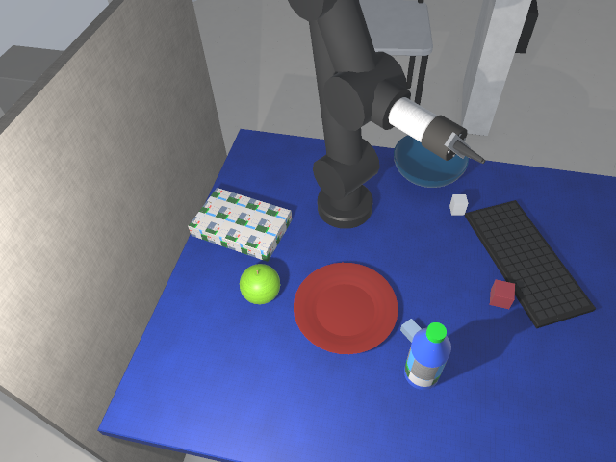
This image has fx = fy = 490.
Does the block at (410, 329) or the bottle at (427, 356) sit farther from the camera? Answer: block
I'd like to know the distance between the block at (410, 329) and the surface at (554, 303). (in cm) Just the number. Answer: 29.7
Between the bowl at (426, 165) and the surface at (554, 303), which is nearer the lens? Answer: surface at (554, 303)
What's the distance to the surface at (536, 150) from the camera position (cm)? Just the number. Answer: 227.5
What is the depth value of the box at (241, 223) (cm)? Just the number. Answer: 109.1
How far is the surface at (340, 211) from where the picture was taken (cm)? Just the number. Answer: 110.3
